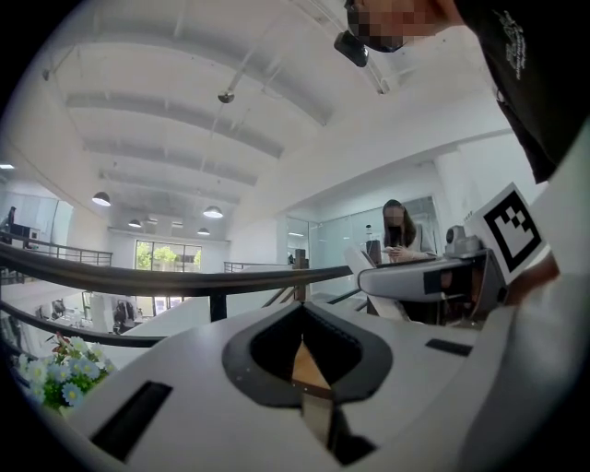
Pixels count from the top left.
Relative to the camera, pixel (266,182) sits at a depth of 3.58 m.
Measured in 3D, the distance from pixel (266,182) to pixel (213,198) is 2.24 m.
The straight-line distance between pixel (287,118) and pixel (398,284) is 3.10 m.
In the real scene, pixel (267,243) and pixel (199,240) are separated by 3.41 m, point to point.
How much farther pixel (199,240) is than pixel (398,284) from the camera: 4.86 m.
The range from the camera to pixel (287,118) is 2.19 m.
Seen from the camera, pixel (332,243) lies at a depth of 4.17 m.
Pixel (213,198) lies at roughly 4.34 m from the camera.
